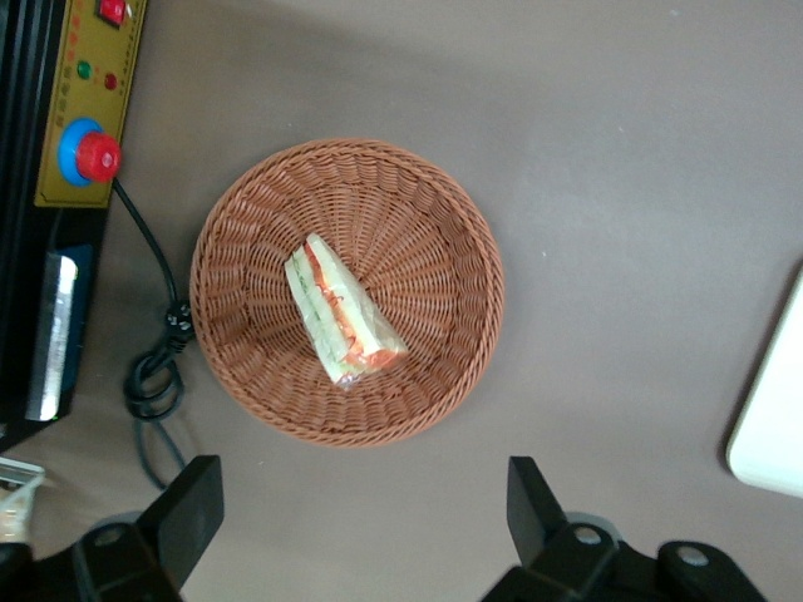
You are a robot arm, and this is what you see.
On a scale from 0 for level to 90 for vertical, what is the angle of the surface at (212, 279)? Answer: about 62 deg
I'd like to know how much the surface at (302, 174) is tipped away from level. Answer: about 61 deg
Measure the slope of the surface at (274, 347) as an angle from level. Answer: about 2 deg
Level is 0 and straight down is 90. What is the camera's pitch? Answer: about 80 deg
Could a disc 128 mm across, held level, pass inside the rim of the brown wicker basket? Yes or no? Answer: yes
